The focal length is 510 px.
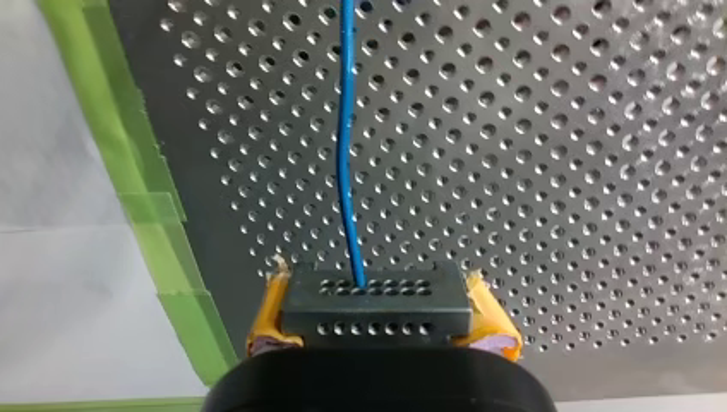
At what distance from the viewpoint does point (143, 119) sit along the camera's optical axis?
322 mm

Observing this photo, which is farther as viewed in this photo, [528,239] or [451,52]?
[528,239]

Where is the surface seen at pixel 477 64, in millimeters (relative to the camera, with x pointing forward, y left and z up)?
(287, -62, 87)

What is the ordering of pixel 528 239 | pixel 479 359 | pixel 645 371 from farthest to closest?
pixel 645 371 > pixel 528 239 > pixel 479 359

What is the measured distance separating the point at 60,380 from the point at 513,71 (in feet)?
1.583

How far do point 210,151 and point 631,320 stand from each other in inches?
12.64

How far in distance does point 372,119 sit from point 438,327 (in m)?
0.219

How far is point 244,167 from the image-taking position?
33.5 centimetres

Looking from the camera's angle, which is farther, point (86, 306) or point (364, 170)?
point (86, 306)

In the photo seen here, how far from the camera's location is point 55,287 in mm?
420

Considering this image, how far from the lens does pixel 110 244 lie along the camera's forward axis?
0.385 m

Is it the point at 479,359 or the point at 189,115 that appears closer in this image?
the point at 479,359

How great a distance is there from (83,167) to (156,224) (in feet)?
0.196

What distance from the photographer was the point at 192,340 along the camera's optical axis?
1.429 ft

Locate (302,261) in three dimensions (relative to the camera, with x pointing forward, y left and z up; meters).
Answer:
(0.376, 0.046, -0.030)

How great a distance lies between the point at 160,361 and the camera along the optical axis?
458 millimetres

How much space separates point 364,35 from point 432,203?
0.377 feet

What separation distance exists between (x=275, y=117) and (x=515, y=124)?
14.3cm

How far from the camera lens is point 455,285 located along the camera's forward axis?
11.4 cm

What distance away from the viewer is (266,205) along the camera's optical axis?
1.154 ft

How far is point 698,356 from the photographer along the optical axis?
395 mm

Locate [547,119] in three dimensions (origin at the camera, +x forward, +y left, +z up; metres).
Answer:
(0.300, -0.105, 0.059)

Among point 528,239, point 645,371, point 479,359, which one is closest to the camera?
point 479,359
